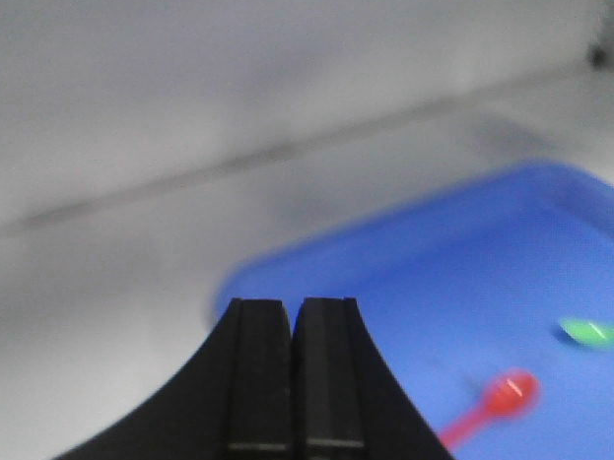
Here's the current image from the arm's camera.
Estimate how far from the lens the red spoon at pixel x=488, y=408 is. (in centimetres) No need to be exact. 27
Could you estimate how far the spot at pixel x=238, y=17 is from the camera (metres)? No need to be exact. 0.43
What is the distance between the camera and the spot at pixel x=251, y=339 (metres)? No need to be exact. 0.09
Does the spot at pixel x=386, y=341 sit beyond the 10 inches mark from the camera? yes
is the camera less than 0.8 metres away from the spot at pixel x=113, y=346 yes
